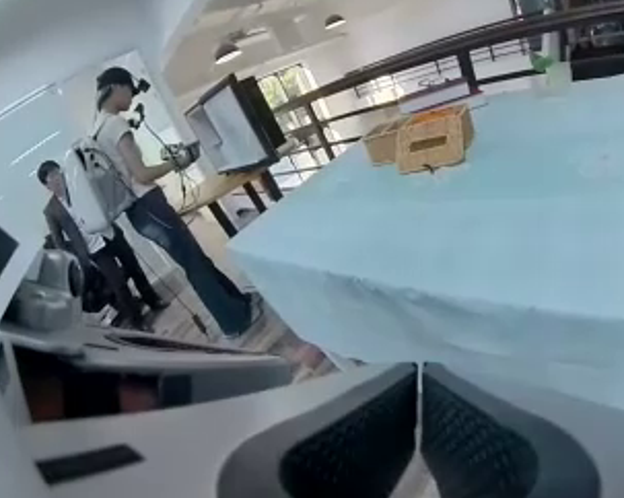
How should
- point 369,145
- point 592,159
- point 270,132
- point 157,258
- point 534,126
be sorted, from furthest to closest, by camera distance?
point 157,258 > point 270,132 > point 369,145 > point 534,126 > point 592,159

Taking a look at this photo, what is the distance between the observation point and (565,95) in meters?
0.644

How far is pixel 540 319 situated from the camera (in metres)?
0.279

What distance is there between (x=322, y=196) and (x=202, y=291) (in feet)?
4.016

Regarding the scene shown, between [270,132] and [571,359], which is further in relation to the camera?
[270,132]

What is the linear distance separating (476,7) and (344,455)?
6.672m

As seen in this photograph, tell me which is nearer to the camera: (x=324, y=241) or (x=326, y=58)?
(x=324, y=241)

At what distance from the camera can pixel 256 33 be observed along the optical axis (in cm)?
518.7

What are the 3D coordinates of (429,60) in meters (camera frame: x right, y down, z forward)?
(0.527, -0.941, 1.299)

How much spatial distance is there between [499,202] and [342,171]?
23.22 inches

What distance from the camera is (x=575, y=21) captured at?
697 mm

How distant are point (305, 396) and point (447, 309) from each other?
0.352 metres

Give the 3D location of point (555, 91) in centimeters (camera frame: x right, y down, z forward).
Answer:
(72.8, -50.0, 69.1)

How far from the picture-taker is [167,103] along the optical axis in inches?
139.42

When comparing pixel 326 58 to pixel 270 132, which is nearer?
pixel 270 132

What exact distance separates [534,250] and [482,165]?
0.306 metres

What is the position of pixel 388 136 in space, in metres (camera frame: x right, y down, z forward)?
(0.194, -0.304, 0.793)

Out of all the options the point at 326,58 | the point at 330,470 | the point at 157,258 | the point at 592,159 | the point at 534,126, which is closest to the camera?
the point at 330,470

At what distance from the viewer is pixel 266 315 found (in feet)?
6.473

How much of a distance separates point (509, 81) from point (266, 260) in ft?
4.311

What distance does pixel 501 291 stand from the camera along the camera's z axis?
322 millimetres

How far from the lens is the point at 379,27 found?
562.3 cm

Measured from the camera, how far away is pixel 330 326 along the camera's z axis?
74.1 cm
